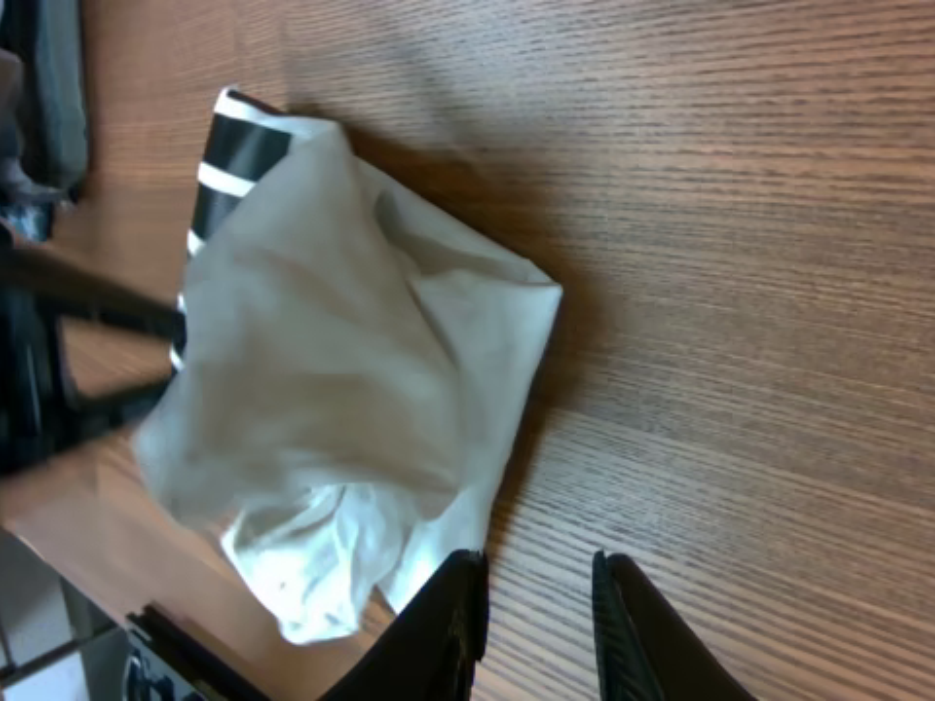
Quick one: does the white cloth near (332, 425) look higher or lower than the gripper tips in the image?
Higher.
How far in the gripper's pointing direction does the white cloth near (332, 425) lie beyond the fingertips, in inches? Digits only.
4
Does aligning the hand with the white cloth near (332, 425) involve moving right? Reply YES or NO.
NO.
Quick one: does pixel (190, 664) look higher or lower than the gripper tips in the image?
Lower.
